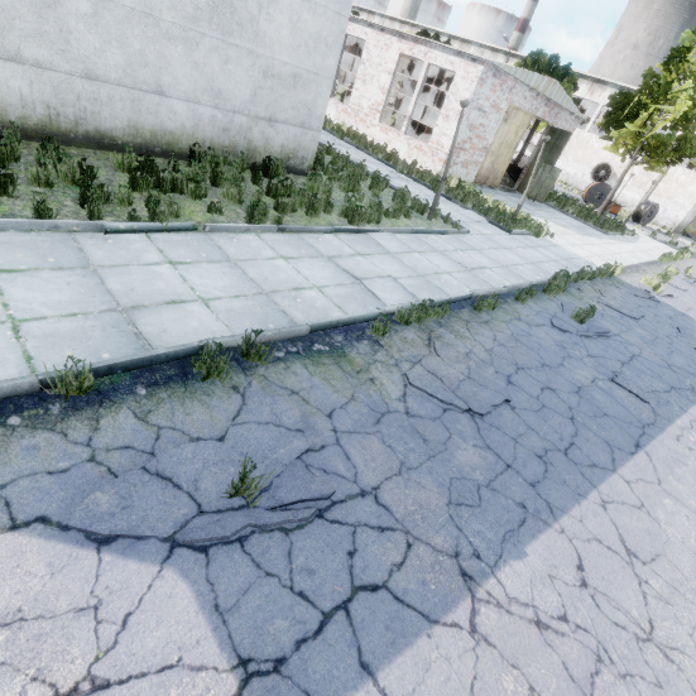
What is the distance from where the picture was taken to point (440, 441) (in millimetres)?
4710

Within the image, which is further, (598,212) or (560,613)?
(598,212)

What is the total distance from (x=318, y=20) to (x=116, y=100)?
17.0ft

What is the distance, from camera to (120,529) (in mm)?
2870

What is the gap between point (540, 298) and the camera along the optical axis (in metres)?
10.2

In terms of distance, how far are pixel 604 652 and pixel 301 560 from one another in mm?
2637

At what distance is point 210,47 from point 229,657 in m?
10.8

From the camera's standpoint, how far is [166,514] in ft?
10.0

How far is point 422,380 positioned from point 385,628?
3.19 meters

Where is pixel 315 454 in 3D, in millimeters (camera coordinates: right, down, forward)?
(-321, 1056, 3991)

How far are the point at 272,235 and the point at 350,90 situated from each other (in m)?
19.7

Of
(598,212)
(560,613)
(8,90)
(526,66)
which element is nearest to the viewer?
(560,613)

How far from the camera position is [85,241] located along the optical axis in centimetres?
578

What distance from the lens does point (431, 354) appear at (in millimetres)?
6215

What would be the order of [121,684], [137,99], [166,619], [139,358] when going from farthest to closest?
[137,99], [139,358], [166,619], [121,684]

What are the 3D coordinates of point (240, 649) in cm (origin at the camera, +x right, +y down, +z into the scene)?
(-68, 193, 254)

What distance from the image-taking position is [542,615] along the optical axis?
334 centimetres

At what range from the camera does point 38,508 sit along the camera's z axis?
9.39 ft

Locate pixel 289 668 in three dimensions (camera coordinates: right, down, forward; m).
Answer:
(-0.37, 2.05, 2.54)

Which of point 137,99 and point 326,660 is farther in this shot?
point 137,99

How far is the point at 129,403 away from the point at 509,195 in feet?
83.4

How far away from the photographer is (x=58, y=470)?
3.11 m

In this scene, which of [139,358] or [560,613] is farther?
[139,358]
